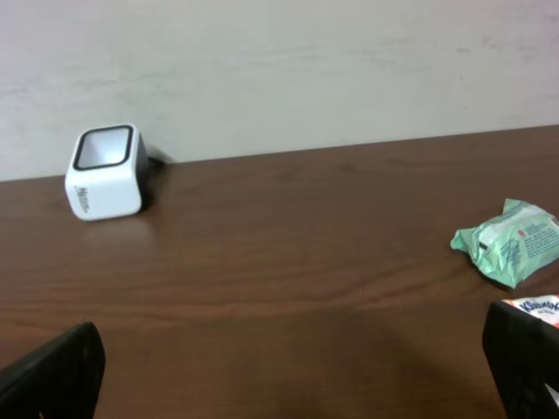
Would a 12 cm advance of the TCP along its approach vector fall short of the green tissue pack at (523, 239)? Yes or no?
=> Yes
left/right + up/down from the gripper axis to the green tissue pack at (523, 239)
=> 209 mm right, 89 mm down
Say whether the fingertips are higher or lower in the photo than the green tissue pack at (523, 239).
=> Lower
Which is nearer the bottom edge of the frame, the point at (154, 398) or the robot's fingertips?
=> The point at (154, 398)
